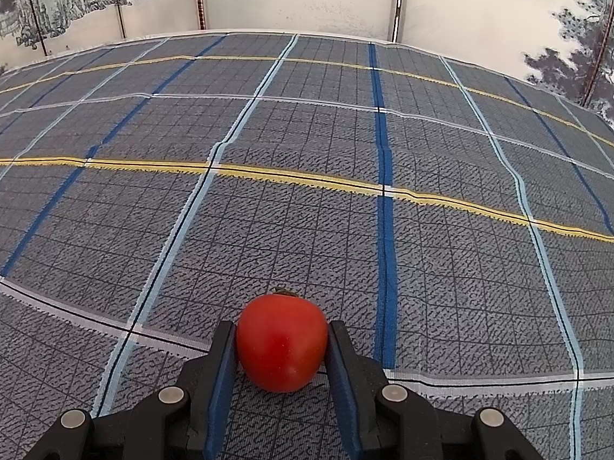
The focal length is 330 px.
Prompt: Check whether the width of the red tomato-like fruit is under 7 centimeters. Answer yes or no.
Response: yes

